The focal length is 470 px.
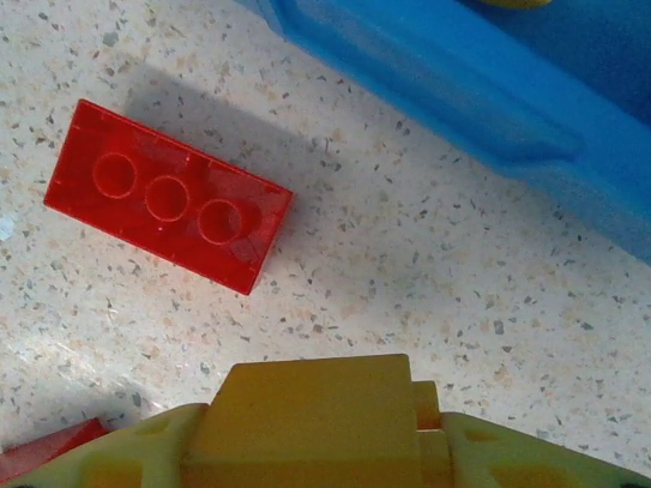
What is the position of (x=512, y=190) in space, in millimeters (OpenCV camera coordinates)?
(59, -17, 148)

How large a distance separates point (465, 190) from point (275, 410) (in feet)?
0.32

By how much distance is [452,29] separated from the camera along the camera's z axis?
9.2 centimetres

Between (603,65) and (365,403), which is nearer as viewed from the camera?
(365,403)

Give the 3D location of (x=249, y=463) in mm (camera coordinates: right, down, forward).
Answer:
(-11, 33, 69)

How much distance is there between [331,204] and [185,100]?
57 mm

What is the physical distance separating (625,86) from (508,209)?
4.8 cm

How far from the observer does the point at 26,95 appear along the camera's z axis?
5.89 inches

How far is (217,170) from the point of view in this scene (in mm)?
139

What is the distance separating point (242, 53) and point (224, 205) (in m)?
0.05

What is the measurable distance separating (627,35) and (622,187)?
74 millimetres

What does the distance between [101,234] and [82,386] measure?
2.09 inches

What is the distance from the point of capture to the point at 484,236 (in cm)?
15.0

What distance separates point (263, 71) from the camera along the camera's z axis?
147 millimetres

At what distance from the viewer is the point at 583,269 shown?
15.0cm

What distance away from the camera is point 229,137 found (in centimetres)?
14.9

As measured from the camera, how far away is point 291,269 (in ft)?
0.50

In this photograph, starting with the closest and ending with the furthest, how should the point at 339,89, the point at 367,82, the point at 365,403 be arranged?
the point at 365,403
the point at 367,82
the point at 339,89

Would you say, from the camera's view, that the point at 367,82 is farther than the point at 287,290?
No

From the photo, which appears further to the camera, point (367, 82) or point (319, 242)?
point (319, 242)

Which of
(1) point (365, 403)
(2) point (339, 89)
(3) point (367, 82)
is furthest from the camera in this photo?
(2) point (339, 89)

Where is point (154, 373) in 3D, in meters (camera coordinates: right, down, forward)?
(-0.058, 0.044, 0.156)

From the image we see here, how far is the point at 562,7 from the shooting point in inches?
5.53
